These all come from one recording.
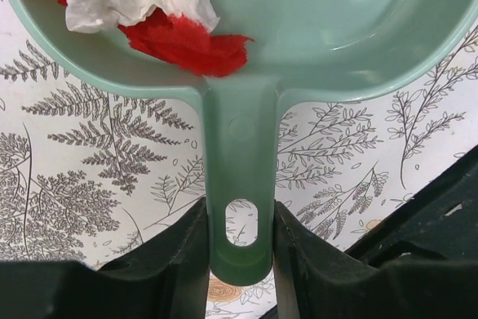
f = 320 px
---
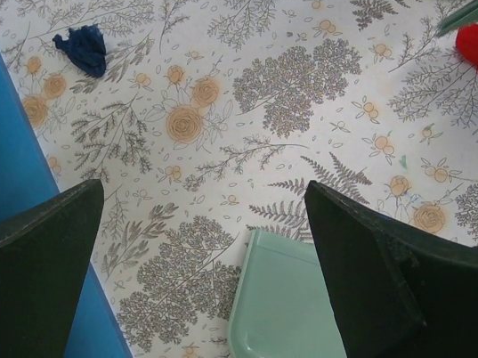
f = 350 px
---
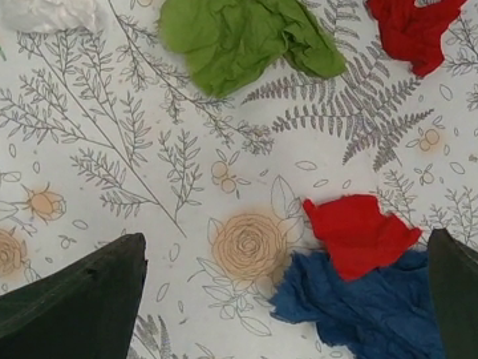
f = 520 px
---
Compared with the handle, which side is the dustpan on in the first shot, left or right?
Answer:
right
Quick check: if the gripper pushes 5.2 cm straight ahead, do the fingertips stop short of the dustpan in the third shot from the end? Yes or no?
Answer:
No.
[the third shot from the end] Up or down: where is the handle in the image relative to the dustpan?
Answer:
down
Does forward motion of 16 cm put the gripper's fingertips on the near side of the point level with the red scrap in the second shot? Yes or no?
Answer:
Yes.
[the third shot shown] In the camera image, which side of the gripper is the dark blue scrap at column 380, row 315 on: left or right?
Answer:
right
